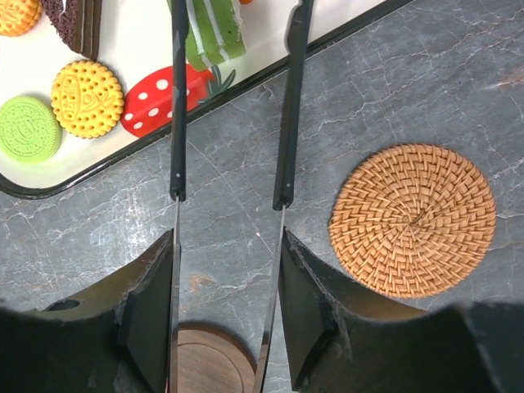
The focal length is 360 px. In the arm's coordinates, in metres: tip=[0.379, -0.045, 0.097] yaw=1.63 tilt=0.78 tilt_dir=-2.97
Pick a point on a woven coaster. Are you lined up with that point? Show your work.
Woven coaster: at (413, 219)
Going straight down, the gripper lands at: (244, 208)
Offset right in the image ≈ 0.106 m
Offset up in the image ≈ -0.004 m
Image right, in the arm's axes = (cos(yaw), sin(yaw)) = (cos(1.63), sin(1.63)) = (-0.059, 0.998)
Image up, in the arm's axes = (-sin(yaw), cos(yaw)) = (-0.998, -0.059)
Move = offset right * image right + offset up * image up = 0.106 * (-0.059, 0.998) + (-0.004) * (-0.998, -0.059) = (-0.002, 0.106) m
Target = tip + move = (0.379, -0.045) + (-0.002, 0.106) = (0.377, 0.061) m
Distance to move = sqrt((-0.002)^2 + 0.106^2) = 0.106 m
Lined up (within 0.02 m)? 0.106 >= 0.02, so no
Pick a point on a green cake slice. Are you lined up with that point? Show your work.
Green cake slice: at (214, 24)
Going straight down, the gripper lands at: (244, 208)
Offset right in the image ≈ -0.013 m
Offset up in the image ≈ 0.105 m
Image right, in the arm's axes = (cos(yaw), sin(yaw)) = (cos(1.63), sin(1.63)) = (-0.059, 0.998)
Image up, in the arm's axes = (-sin(yaw), cos(yaw)) = (-0.998, -0.059)
Move = offset right * image right + offset up * image up = -0.013 * (-0.059, 0.998) + 0.105 * (-0.998, -0.059) = (-0.104, -0.019) m
Target = tip + move = (0.379, -0.045) + (-0.104, -0.019) = (0.275, -0.064) m
Distance to move = sqrt((-0.104)^2 + (-0.019)^2) = 0.106 m
Lined up (within 0.02 m)? 0.106 >= 0.02, so no
